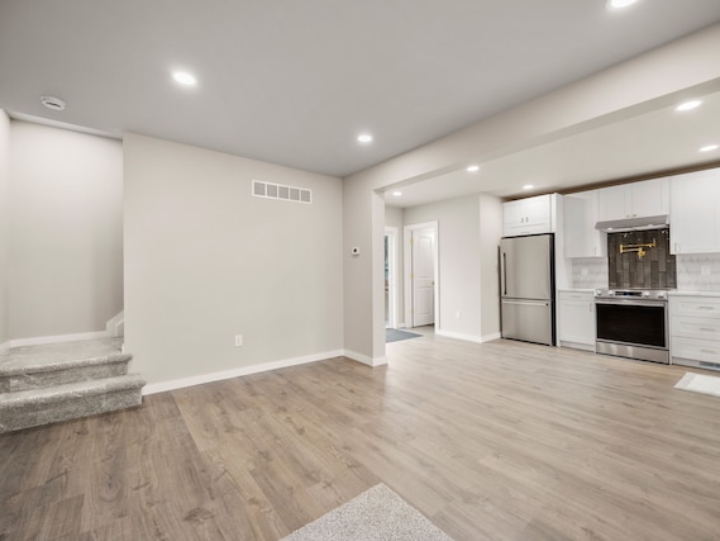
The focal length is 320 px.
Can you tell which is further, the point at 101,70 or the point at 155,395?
the point at 155,395

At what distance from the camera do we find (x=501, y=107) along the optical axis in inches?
106

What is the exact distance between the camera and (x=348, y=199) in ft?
15.3

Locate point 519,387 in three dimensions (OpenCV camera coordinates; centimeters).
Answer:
(169, 123, 344)

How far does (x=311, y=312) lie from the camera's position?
444 centimetres

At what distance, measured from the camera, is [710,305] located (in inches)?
156

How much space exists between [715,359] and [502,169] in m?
3.39

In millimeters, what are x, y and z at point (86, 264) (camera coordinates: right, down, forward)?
(-3275, -76, 3810)

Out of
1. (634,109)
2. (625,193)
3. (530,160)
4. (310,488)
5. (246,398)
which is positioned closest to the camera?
(310,488)

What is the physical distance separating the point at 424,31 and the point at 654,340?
4.88m

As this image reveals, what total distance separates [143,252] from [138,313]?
608mm

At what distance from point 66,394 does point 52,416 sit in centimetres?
19

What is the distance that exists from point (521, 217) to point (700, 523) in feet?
16.0

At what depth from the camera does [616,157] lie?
3.98 metres

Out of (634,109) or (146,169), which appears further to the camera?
(146,169)

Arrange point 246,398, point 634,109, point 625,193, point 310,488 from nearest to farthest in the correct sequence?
1. point 310,488
2. point 634,109
3. point 246,398
4. point 625,193

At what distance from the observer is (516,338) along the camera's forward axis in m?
5.75

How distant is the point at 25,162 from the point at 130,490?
12.4 ft

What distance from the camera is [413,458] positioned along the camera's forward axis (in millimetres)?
2128

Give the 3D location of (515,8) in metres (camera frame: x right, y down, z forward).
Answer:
(0.82, -1.38, 1.70)

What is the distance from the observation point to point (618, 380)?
3621 mm

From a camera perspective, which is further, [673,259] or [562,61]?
[673,259]

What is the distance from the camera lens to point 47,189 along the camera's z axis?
3591 millimetres
